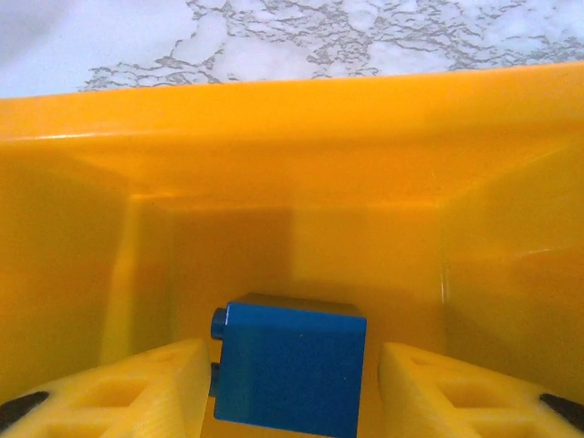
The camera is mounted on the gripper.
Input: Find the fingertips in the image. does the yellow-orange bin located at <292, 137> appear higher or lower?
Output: Higher.
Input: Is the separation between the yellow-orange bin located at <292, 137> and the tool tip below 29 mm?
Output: no
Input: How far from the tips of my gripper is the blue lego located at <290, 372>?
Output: 0.005 m.
